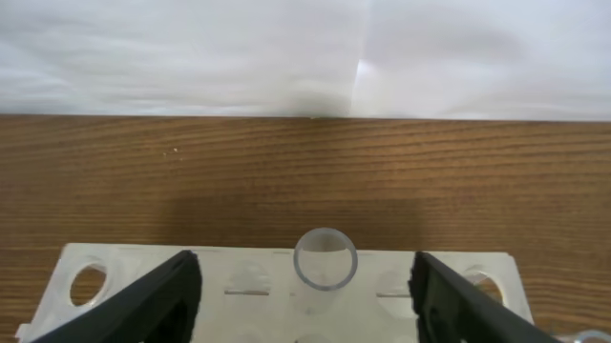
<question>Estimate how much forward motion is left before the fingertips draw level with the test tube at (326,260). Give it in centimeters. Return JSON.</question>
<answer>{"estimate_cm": 1.8}</answer>
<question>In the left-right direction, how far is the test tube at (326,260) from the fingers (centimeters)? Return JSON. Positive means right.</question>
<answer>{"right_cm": 0.6}</answer>
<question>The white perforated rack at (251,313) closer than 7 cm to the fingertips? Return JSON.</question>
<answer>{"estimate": true}</answer>
